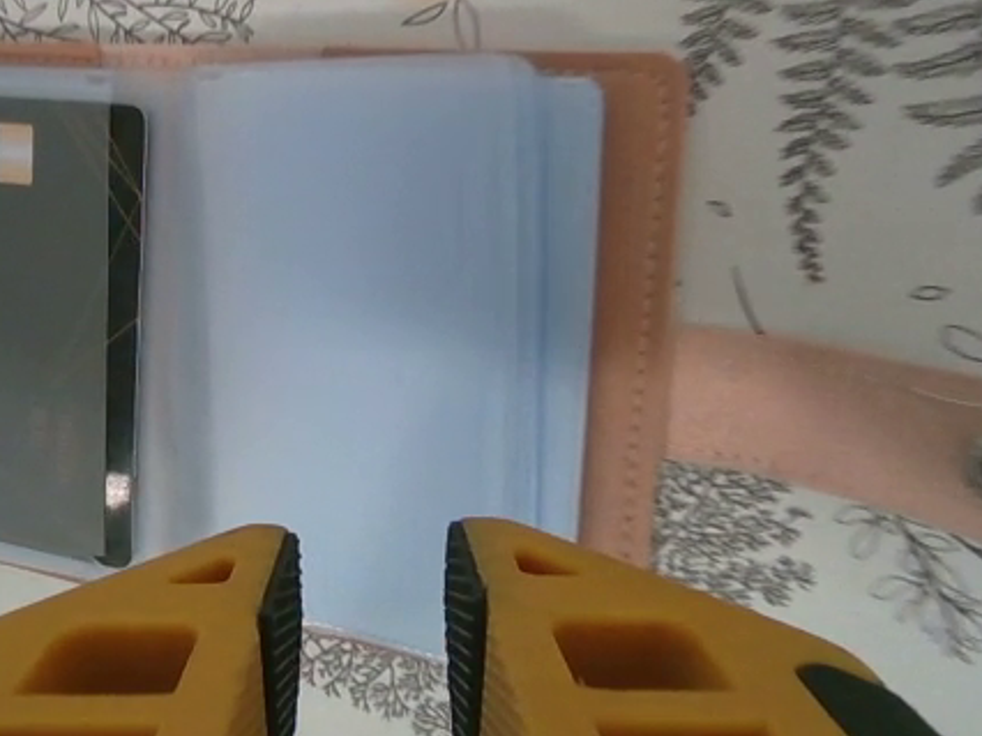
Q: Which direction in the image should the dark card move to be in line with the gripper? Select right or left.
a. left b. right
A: b
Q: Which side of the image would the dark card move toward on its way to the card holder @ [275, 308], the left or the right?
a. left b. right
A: b
